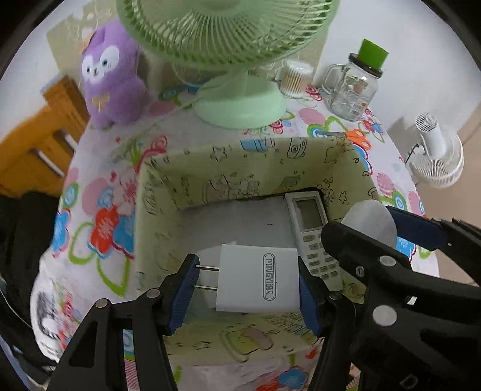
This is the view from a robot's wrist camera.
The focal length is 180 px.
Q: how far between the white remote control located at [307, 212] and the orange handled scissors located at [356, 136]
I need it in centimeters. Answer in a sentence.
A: The orange handled scissors located at [356, 136] lies at a distance from the white remote control located at [307, 212] of about 24 cm.
